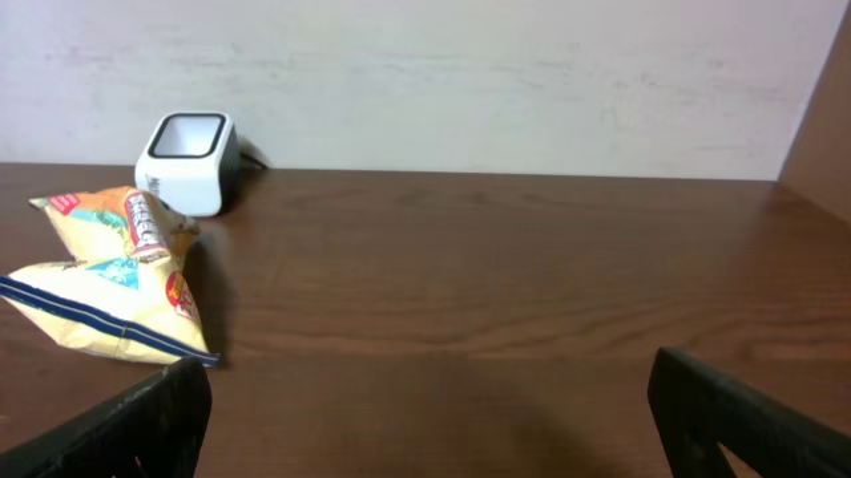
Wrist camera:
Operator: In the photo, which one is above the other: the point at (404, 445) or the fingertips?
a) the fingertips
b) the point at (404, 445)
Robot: a
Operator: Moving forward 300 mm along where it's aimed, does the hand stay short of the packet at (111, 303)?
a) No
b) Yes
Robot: a
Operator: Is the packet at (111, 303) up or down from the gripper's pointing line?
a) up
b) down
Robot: b
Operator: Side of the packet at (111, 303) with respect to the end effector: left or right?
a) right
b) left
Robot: b
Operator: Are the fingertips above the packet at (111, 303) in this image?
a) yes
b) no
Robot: b
